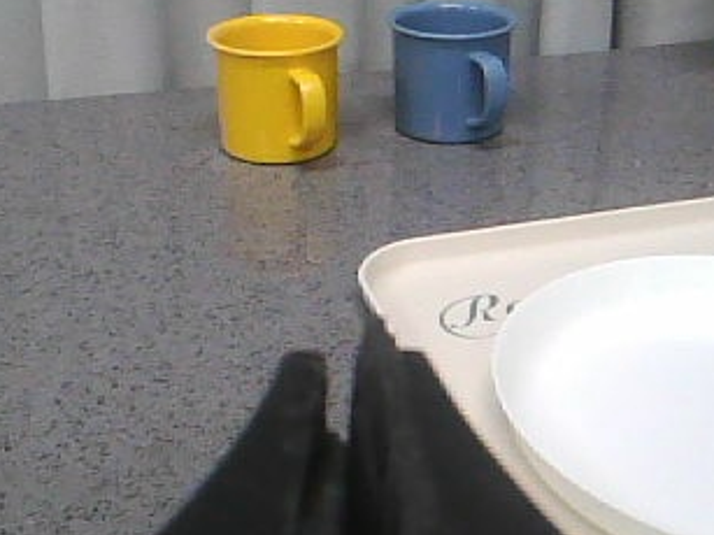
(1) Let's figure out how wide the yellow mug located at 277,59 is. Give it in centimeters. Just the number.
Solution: 6.8
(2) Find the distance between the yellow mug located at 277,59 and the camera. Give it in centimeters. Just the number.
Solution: 61.7
